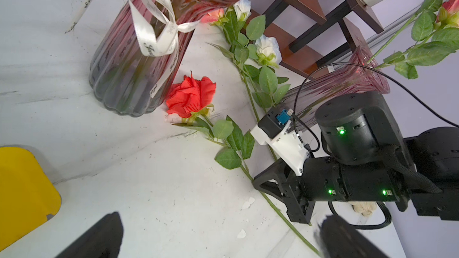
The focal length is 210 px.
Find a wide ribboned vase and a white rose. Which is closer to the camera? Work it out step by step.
Wide ribboned vase: pixel (125, 74), depth ≈ 23.2 cm
White rose: pixel (267, 45), depth ≈ 51.8 cm
Comparison: 23.2 < 51.8
Closer to the camera: wide ribboned vase
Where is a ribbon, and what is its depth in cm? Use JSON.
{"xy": [166, 45], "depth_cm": 15.2}
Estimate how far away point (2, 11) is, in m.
0.26
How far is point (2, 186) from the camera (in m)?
0.19
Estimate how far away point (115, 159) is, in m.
0.27
